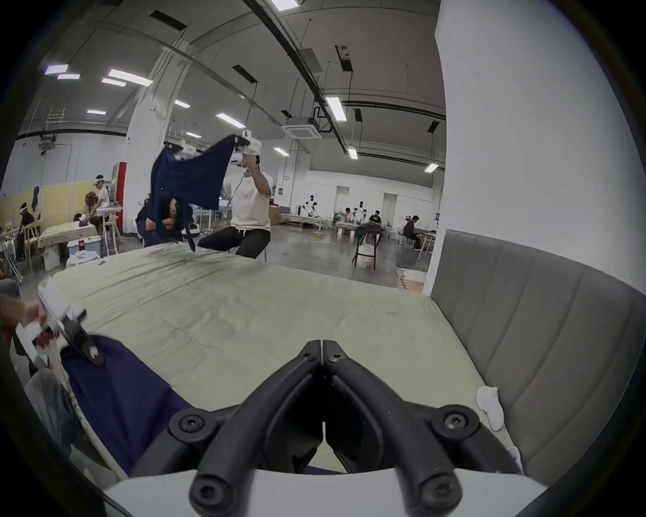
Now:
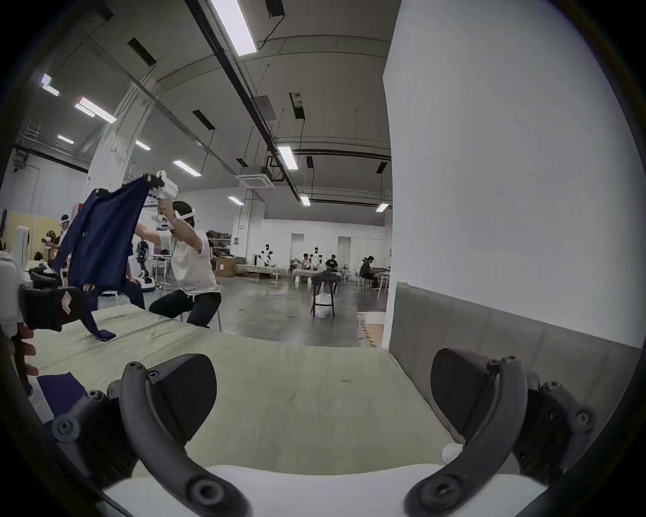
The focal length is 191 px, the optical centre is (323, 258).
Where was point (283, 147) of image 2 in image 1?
[331, 98]
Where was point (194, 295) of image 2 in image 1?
[246, 230]
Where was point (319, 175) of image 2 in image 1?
[367, 129]
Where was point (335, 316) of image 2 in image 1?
[376, 269]
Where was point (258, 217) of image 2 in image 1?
[303, 168]
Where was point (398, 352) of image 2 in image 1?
[440, 299]
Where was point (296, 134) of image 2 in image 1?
[345, 86]
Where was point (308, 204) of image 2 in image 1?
[355, 157]
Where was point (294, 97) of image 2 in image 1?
[340, 50]
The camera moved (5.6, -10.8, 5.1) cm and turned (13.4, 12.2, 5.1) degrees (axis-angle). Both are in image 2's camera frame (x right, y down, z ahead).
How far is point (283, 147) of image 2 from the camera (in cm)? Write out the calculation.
In image 1: (331, 98)
Lens distortion: too large to triangulate
Depth ≈ 386.4 cm
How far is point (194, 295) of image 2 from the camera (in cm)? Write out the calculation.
In image 1: (246, 230)
Lens distortion: too large to triangulate
Depth ≈ 123.6 cm
